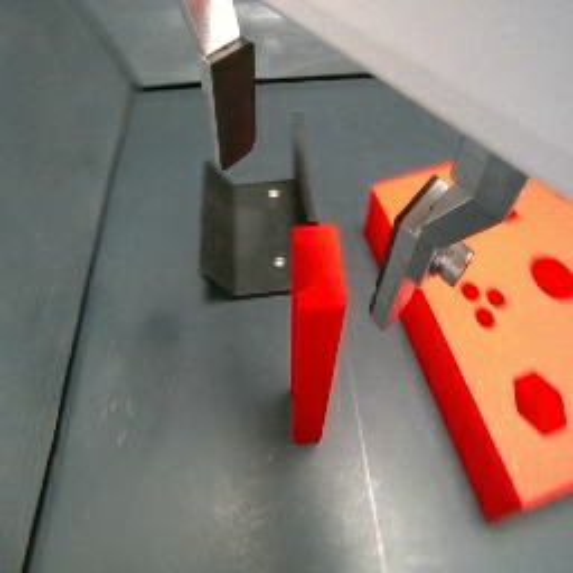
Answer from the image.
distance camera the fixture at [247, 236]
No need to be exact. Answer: about 37 centimeters
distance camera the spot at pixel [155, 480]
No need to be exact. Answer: about 27 centimeters
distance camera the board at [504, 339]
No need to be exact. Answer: about 27 centimeters
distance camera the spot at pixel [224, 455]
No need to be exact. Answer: about 28 centimeters
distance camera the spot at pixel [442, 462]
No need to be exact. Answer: about 28 centimeters
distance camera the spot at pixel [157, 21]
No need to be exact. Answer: about 50 centimeters
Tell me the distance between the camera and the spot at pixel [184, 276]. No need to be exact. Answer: about 36 centimeters
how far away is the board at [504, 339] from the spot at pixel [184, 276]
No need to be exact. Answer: about 29 centimeters
